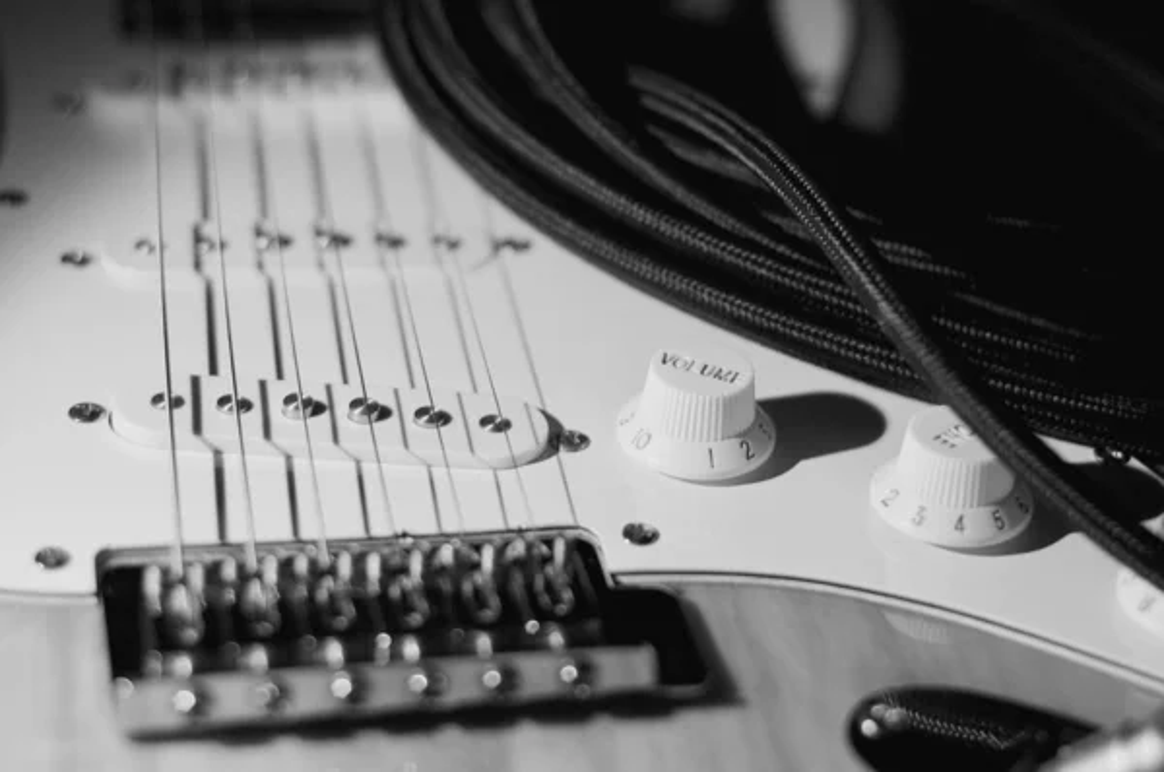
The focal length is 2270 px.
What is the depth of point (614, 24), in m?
0.49
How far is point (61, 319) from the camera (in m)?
0.39
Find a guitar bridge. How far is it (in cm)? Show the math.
Pixel: (383, 629)
Edges: (109, 635), (685, 623)
Size in the image = √((685 − 109)² + (635 − 623)²) = 576 px
Physical size ≈ 8.1 cm
Distance = focal length × physical size ÷ size in the image = 2270 × 8.1 ÷ 576 = 31.9 cm
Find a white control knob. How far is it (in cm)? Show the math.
Pixel: (697, 416)
Edges: (627, 406), (775, 429)
Size in the image = √((775 − 627)² + (429 − 406)²) = 150 px
Physical size ≈ 2.4 cm
Distance = focal length × physical size ÷ size in the image = 2270 × 2.4 ÷ 150 = 36.3 cm
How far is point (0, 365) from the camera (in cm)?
37.7
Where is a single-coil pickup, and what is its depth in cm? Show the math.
Pixel: (336, 423)
Edges: (115, 412), (546, 435)
Size in the image = √((546 − 115)² + (435 − 412)²) = 432 px
Physical size ≈ 6.9 cm
Distance = focal length × physical size ÷ size in the image = 2270 × 6.9 ÷ 432 = 36.3 cm
